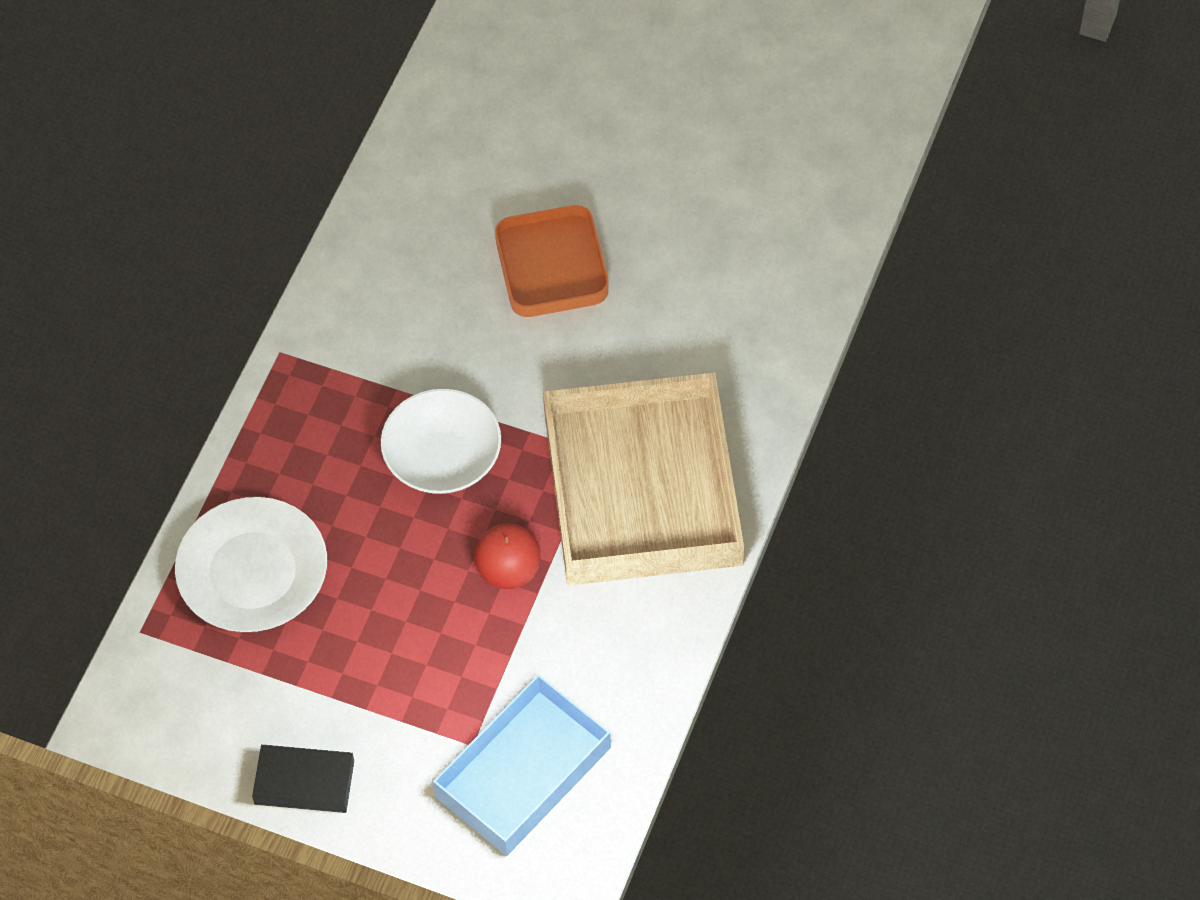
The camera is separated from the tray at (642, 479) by 3.7 m.
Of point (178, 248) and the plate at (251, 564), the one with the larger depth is point (178, 248).
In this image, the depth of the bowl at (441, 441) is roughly 3.7 m.
